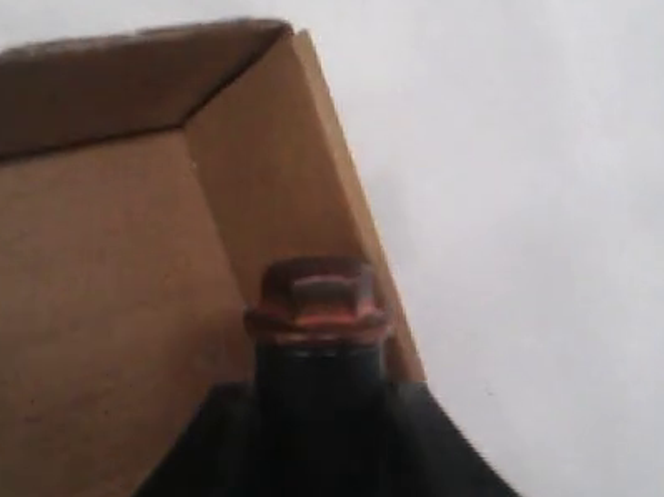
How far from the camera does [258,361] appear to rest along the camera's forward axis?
11.0cm

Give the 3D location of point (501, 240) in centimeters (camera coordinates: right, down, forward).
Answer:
(4.6, -0.2, 22.7)

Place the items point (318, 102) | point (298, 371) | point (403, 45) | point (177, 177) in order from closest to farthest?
point (298, 371), point (318, 102), point (177, 177), point (403, 45)

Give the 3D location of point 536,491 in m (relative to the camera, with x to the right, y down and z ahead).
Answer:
(0.052, 0.062, 0.216)

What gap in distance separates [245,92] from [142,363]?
2.33 inches

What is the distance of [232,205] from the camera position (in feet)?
0.567

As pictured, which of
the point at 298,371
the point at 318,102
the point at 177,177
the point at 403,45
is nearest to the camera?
the point at 298,371

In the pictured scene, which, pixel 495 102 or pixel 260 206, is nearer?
pixel 260 206

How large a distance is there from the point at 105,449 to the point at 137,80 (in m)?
0.072

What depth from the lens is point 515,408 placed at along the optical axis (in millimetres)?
218

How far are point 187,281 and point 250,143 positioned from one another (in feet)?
0.116

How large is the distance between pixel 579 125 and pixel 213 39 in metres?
0.149

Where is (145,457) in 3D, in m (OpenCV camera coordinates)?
(-0.037, 0.042, 0.165)

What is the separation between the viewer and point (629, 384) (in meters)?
0.241

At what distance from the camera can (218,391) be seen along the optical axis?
0.113 metres

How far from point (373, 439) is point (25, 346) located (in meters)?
0.081

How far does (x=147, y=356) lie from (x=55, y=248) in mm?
29

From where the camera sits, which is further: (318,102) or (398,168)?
(398,168)

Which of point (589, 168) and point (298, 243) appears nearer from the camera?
point (298, 243)

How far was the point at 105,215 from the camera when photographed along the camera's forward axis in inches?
6.70

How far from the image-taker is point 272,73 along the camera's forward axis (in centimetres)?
14.8

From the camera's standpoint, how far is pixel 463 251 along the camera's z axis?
0.219 meters

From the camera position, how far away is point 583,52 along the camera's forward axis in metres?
0.258
